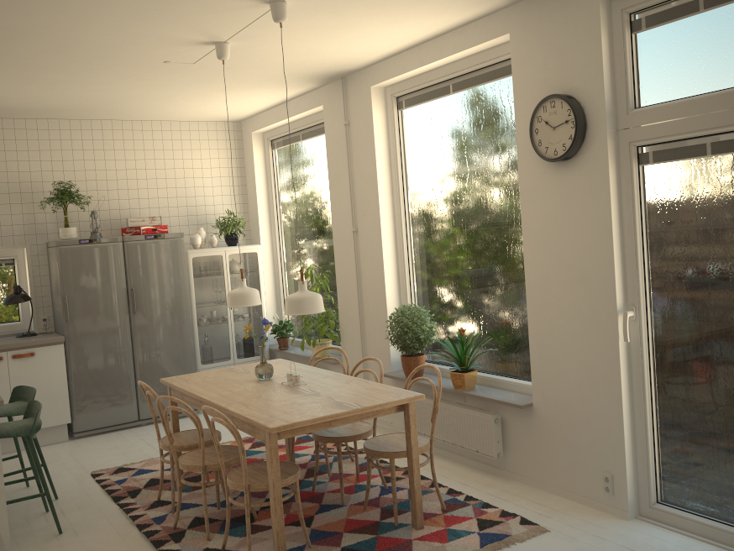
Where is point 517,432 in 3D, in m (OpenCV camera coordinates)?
(0.94, 0.98, 4.67)

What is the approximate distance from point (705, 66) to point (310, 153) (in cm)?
412

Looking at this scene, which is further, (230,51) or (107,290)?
(107,290)

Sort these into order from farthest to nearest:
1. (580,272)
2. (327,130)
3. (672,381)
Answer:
(327,130) → (580,272) → (672,381)

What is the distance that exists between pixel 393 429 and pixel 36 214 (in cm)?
383

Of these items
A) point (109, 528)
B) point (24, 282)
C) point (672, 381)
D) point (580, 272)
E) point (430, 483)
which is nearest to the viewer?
point (672, 381)

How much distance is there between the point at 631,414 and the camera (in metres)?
3.99

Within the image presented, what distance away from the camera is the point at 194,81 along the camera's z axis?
578cm

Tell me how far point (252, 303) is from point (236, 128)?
3.64m

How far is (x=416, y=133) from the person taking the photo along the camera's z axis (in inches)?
219

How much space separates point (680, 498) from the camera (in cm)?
384

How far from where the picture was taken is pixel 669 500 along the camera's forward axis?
390 centimetres

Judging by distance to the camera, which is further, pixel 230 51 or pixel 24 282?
pixel 24 282

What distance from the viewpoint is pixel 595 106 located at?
391cm

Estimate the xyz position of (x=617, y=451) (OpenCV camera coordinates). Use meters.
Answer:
(1.35, 0.94, 4.01)

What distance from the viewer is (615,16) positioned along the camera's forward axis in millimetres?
3850

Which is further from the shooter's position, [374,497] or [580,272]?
[374,497]

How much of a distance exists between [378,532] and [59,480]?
106 inches

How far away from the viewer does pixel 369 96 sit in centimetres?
575

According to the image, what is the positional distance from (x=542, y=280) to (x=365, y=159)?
2.06 meters

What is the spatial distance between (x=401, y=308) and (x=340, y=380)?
1.13m

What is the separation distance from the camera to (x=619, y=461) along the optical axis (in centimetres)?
400

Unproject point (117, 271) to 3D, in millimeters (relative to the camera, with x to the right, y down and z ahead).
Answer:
(-2252, -35, 6739)
